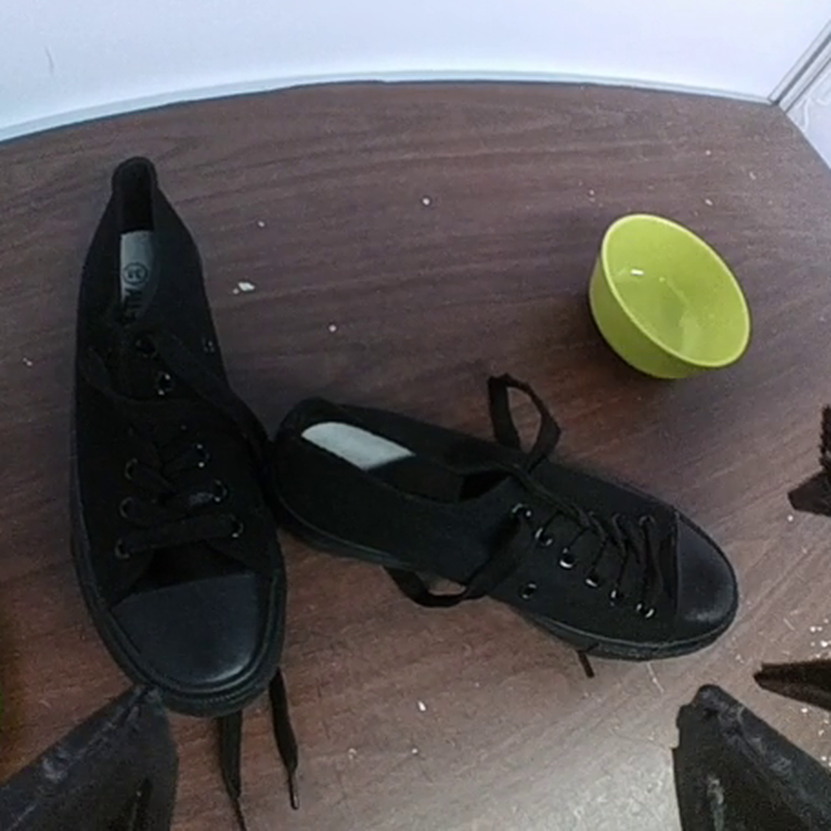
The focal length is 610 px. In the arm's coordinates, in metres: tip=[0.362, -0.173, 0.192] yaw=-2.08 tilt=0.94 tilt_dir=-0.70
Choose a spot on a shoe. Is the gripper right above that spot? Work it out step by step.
Shoe: pixel (583, 552)
Spot straight below the gripper: (321, 716)
Error right in the picture ≈ 0.105 m
Error up in the picture ≈ 0.071 m
Picture right, in the arm's axes = (cos(yaw), sin(yaw)) = (cos(-2.08), sin(-2.08)) = (-0.487, -0.873)
Picture up, in the arm's axes = (-sin(yaw), cos(yaw)) = (0.873, -0.487)
Move = error right × picture right + error up × picture up = 0.105 × (-0.487, -0.873) + 0.071 × (0.873, -0.487) = (0.011, -0.126) m
Target = tip + move = (0.362, -0.173) + (0.011, -0.126) = (0.373, -0.299) m
Length of the move = √(0.011² + (-0.126)²) = 0.126 m
Lined up (within 0.02 m)? 0.126 ≥ 0.02, so no
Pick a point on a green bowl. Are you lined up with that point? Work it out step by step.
Green bowl: pixel (669, 309)
Spot straight below the gripper: (321, 716)
Error right in the picture ≈ 0.212 m
Error up in the picture ≈ 0.251 m
Picture right, in the arm's axes = (cos(yaw), sin(yaw)) = (cos(-2.08), sin(-2.08)) = (-0.487, -0.873)
Picture up, in the arm's axes = (-sin(yaw), cos(yaw)) = (0.873, -0.487)
Move = error right × picture right + error up × picture up = 0.212 × (-0.487, -0.873) + 0.251 × (0.873, -0.487) = (0.116, -0.307) m
Target = tip + move = (0.362, -0.173) + (0.116, -0.307) = (0.478, -0.480) m
Length of the move = √(0.116² + (-0.307)²) = 0.328 m
Lined up (within 0.02 m)? 0.328 ≥ 0.02, so no
